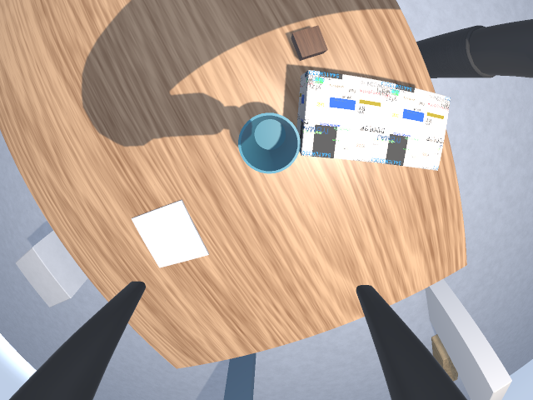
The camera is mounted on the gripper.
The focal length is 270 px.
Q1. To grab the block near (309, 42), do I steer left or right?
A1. right

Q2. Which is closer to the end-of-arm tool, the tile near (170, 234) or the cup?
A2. the cup

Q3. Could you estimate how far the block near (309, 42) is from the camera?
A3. about 29.8cm

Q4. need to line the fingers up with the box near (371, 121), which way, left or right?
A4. right

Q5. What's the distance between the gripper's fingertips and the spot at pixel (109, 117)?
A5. about 39.3cm

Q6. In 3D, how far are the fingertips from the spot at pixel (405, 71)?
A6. about 38.4cm

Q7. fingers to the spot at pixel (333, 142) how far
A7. about 22.4cm

